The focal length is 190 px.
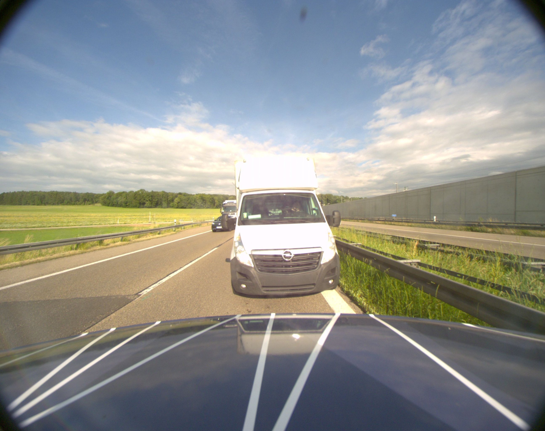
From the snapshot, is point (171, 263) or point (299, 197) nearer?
point (299, 197)

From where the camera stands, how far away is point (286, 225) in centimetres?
334

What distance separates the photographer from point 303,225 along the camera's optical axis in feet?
11.9

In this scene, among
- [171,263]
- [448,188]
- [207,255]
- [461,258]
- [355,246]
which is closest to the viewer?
[461,258]

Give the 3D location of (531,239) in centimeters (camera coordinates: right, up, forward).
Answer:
(1680, -142, 1247)

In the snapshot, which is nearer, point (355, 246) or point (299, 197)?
point (299, 197)

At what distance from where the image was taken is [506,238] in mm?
13163

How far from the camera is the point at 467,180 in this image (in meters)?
23.9

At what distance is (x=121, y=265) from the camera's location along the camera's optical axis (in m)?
7.12

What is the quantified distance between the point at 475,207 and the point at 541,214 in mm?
5760

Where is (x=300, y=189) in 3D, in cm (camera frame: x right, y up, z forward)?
(61, 65, 437)

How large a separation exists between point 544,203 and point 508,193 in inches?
113

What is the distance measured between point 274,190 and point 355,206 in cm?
5642

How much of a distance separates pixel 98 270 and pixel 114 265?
706mm

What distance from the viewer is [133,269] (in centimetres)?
655

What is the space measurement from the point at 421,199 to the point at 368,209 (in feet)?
55.2

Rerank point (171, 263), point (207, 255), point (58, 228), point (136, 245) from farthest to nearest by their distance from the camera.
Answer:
point (58, 228)
point (136, 245)
point (207, 255)
point (171, 263)

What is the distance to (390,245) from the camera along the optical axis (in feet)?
20.9

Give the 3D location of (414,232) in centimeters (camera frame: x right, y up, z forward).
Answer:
(1238, -133, 1686)

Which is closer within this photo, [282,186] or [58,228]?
[282,186]

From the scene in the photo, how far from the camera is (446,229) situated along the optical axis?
20.1 m

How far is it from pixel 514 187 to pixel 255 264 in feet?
97.7

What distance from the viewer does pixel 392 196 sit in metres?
38.6
